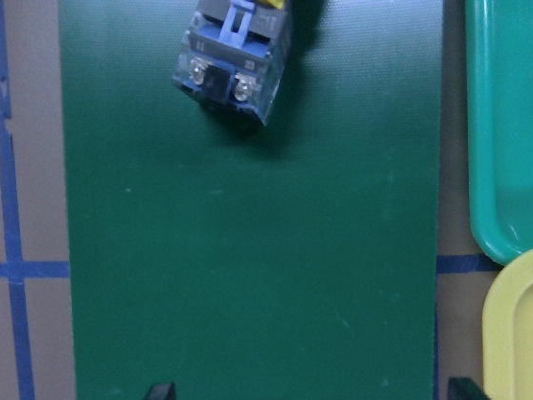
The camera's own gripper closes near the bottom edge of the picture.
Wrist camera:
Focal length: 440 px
forward distance from fingertips along the tool axis to the green tray at x=524, y=43 - 79 mm
left or right from the jaws to the green tray at x=524, y=43 - right
